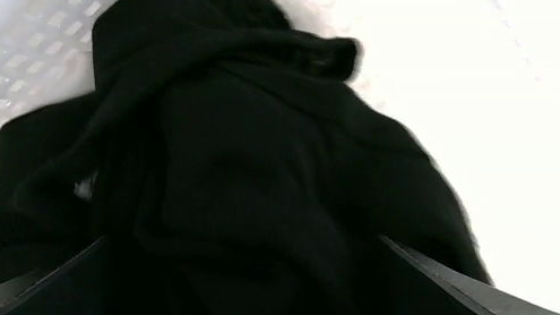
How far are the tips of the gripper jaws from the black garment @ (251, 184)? About 1.2 in
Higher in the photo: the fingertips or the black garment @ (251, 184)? The black garment @ (251, 184)
